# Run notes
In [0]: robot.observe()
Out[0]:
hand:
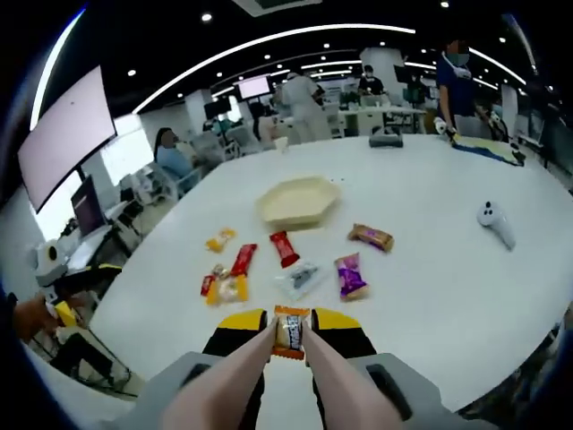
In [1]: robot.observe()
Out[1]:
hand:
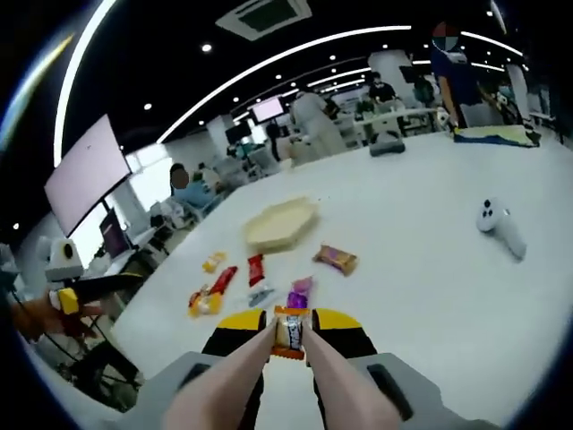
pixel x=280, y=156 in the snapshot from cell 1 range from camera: 95.4 inches
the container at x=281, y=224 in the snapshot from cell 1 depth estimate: 20.7 inches
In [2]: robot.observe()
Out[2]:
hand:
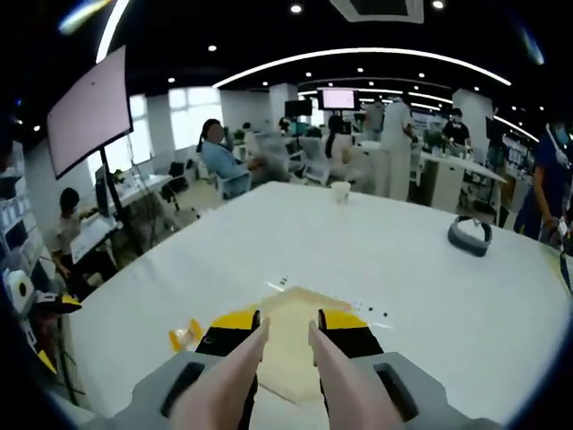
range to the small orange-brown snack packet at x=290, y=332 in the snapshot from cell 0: 3.5 inches
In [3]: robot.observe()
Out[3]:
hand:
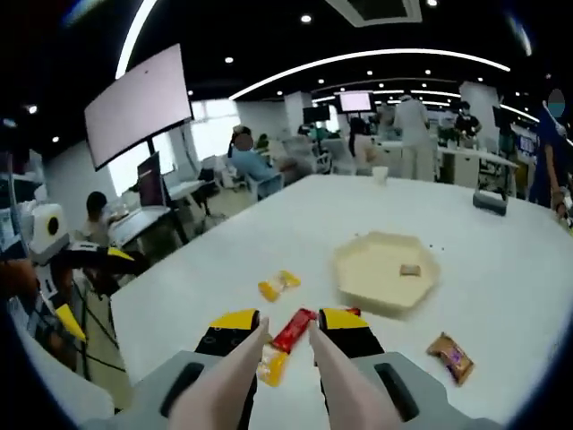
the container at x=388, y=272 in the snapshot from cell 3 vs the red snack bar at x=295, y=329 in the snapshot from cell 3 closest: the red snack bar
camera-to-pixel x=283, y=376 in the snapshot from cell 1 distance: 6.9 inches
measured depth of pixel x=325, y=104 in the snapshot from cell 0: 79.5 inches
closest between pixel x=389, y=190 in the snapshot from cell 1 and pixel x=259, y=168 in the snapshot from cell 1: pixel x=389, y=190 in the snapshot from cell 1
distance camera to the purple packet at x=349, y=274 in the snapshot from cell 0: 10.3 inches
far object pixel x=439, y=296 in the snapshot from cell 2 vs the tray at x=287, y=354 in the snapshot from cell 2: pixel x=439, y=296 in the snapshot from cell 2
